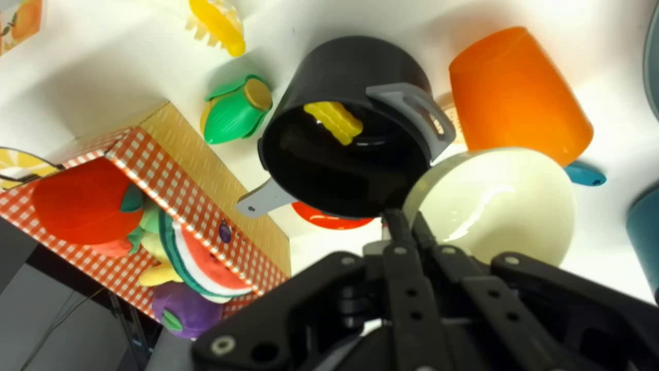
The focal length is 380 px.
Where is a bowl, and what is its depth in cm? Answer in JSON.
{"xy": [497, 200], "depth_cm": 19.5}
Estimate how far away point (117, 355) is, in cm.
241.9
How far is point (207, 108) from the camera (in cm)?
31.5
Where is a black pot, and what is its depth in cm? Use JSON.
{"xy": [329, 167], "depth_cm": 32.4}
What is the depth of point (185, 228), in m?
0.32
